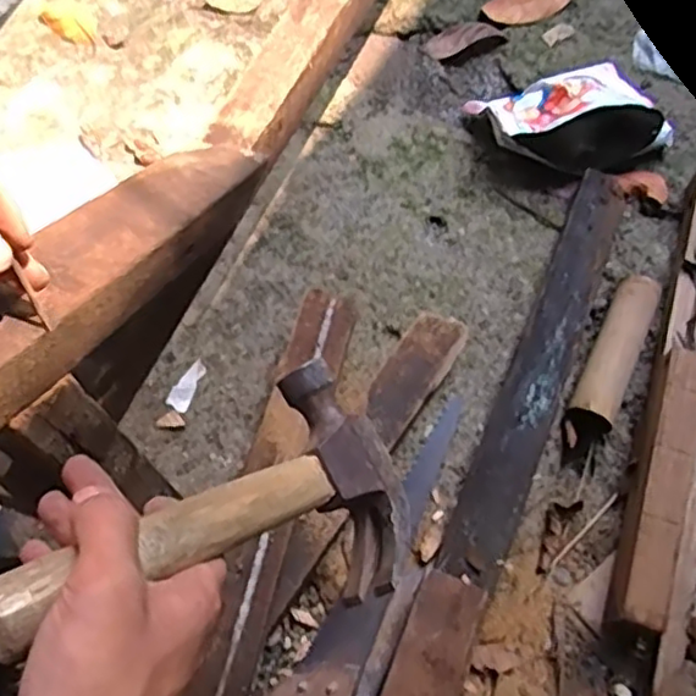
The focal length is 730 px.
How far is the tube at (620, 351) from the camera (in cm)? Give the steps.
Edges: (648, 276), (590, 413)
Actual size ~ 16.3 cm
Apparent size = sqrt((648 - 590)**2 + (413 - 276)**2) = 149 px
Distance from the camera = focal length * actual size / apparent size = 730 * 16.3 / 149 = 79.9 cm
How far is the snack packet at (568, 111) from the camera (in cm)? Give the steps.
Edges: (463, 107), (673, 136)
Actual size ~ 26.6 cm
Apparent size = sqrt((673 - 463)**2 + (136 - 107)**2) = 212 px
Distance from the camera = focal length * actual size / apparent size = 730 * 26.6 / 212 = 91.6 cm
